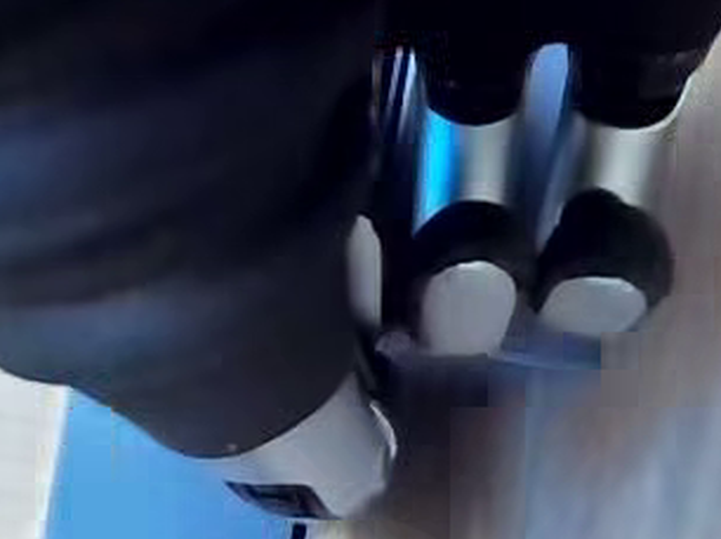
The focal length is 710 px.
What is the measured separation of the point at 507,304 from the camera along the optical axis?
0.110 m

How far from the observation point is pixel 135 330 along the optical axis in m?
0.070

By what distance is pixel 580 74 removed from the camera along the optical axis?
0.109 m

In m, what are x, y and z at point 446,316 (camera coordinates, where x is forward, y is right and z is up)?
(0.109, 0.013, -0.007)

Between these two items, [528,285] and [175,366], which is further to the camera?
[528,285]

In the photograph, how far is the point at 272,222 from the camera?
7.2 centimetres

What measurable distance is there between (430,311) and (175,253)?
49 millimetres

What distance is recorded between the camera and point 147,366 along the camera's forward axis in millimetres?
74

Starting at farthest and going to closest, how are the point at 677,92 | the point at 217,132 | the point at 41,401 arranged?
the point at 41,401 → the point at 677,92 → the point at 217,132

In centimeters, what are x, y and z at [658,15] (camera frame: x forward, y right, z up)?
(8.8, 3.4, 2.8)

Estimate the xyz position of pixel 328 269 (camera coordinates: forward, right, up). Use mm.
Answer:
(80, -4, 0)

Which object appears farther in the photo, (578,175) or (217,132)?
(578,175)

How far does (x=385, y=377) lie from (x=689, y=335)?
0.057 meters

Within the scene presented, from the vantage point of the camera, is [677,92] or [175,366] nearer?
[175,366]

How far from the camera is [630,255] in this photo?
107 millimetres

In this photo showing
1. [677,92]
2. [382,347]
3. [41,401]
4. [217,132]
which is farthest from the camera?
[41,401]

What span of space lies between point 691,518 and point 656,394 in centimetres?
2.5

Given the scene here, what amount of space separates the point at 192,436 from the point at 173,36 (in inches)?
1.95

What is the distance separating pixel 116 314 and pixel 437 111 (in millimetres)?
69

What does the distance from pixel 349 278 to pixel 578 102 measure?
52 millimetres

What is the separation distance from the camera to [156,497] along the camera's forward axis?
141 millimetres

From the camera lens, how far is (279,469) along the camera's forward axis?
0.327ft

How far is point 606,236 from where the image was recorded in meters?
0.109
